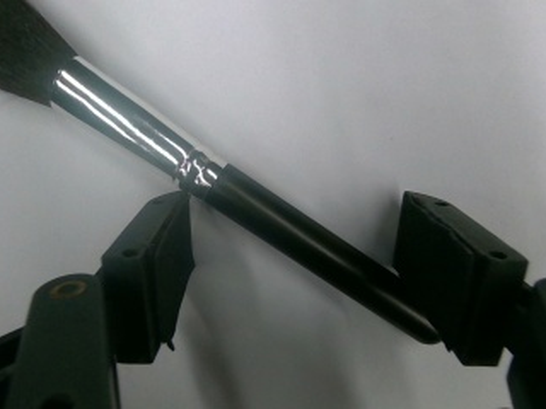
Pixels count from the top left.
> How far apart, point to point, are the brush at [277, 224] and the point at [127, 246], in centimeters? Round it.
4 centimeters
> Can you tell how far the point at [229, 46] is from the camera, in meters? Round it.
0.10 meters
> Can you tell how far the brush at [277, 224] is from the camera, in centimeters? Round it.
9 centimeters
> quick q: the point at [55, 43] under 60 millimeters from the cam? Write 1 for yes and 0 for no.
0
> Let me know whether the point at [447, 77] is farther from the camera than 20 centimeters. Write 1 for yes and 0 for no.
0
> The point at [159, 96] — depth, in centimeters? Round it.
10 centimeters
